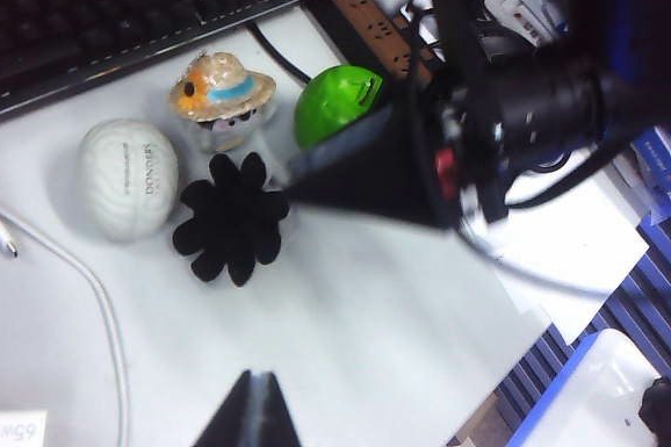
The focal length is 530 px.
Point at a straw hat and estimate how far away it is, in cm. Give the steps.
Pixel: (215, 89)
Edge pixels: (186, 73), (247, 109)
Size in pixels = √((247 − 186)² + (109 − 73)²) = 71 px
Physical size ≈ 4.8 cm
Depth = focal length × physical size ÷ size in pixels = 530 × 4.8 ÷ 71 = 35.8 cm
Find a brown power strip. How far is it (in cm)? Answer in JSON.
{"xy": [377, 31], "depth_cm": 50.6}
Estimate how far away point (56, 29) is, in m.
0.338
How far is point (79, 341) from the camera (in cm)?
28.9
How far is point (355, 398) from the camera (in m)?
0.343
